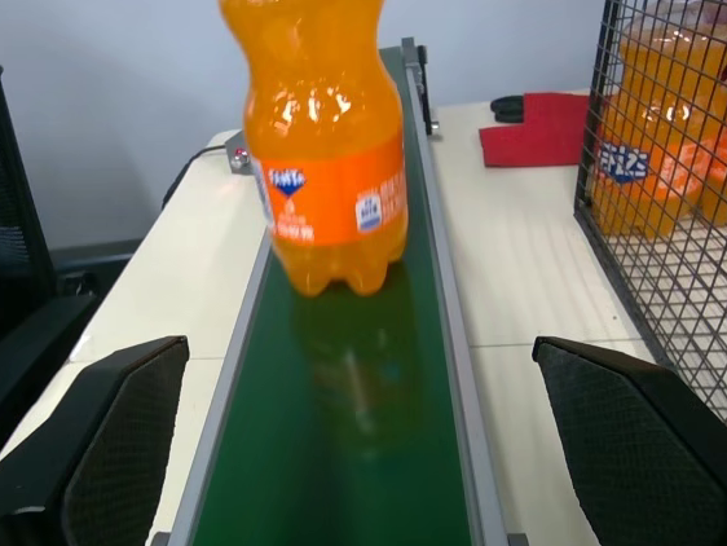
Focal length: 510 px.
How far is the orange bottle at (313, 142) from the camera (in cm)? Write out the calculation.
Actual size ~ 6.1 cm
Edge pixels: (251, 153), (402, 128)
Size in the image = sqrt((402 - 251)**2 + (153 - 128)**2) = 153 px
Depth = focal length * actual size / size in the image = 510 * 6.1 / 153 = 20.3 cm
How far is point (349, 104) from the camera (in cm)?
18.9
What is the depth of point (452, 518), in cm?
13.8
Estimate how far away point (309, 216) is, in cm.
20.7
